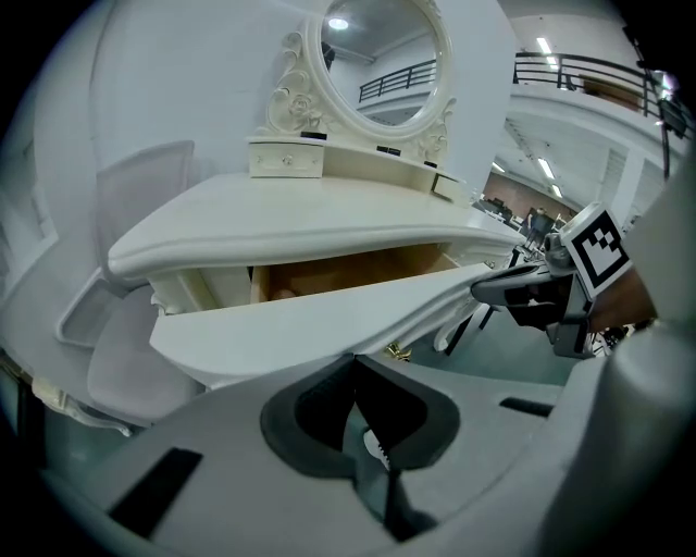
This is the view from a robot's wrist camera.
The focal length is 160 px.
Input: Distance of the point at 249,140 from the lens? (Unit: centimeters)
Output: 25.8
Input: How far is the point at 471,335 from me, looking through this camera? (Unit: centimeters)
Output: 98.2
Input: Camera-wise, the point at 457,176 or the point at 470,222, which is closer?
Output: point at 470,222
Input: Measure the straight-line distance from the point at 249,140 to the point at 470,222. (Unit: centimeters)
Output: 50.1
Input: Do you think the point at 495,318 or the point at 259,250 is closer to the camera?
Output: point at 259,250
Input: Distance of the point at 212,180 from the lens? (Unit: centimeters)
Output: 30.2
